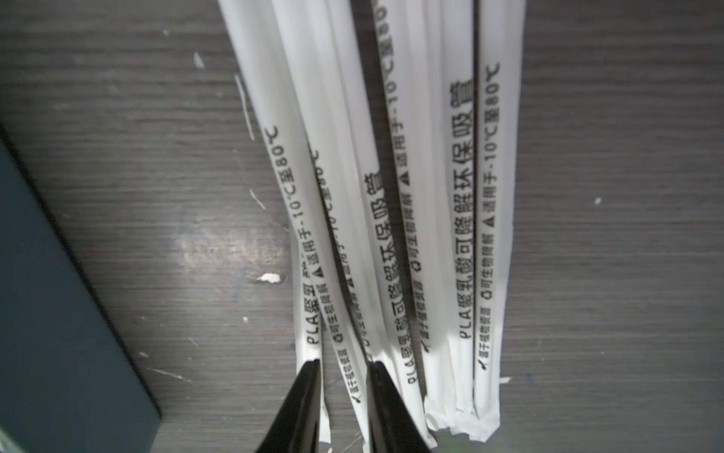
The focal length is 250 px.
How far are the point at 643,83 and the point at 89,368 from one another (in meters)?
0.21

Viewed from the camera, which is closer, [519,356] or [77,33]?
[77,33]

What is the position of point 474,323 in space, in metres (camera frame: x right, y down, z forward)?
(0.050, 0.036, 0.102)

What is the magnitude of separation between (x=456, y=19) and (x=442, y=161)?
0.03 meters

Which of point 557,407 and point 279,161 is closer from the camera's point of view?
point 279,161

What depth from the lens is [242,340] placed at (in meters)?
0.11

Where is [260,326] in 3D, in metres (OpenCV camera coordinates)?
(-0.039, 0.039, 0.108)

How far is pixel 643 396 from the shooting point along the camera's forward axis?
0.419ft

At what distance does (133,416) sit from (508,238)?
174 mm

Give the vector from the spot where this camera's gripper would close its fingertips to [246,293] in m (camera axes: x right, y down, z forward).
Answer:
(-0.043, -0.026, 0.006)

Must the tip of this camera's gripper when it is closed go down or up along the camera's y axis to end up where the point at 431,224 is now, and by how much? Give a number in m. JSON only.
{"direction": "up", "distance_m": 0.051}

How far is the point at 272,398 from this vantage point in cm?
12.6

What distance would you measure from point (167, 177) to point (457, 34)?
9.4 centimetres

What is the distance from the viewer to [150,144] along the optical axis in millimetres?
78

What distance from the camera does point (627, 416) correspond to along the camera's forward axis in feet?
0.44

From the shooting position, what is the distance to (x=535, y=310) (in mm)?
106

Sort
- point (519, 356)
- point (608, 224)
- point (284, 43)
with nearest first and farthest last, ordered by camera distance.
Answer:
point (284, 43) → point (608, 224) → point (519, 356)

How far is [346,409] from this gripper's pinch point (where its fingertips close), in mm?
51

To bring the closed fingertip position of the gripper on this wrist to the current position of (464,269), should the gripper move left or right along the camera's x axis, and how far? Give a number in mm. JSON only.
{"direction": "right", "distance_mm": 39}

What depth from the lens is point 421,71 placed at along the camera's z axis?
6.5cm

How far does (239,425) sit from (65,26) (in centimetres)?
16.3

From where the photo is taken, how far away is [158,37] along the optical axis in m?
0.07

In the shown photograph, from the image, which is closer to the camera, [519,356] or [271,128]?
[271,128]

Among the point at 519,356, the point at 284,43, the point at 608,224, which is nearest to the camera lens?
the point at 284,43

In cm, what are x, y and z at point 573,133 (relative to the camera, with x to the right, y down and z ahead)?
(6.9, -2.7, 7.8)

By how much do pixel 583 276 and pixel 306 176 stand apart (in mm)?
112

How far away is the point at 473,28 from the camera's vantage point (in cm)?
6.6
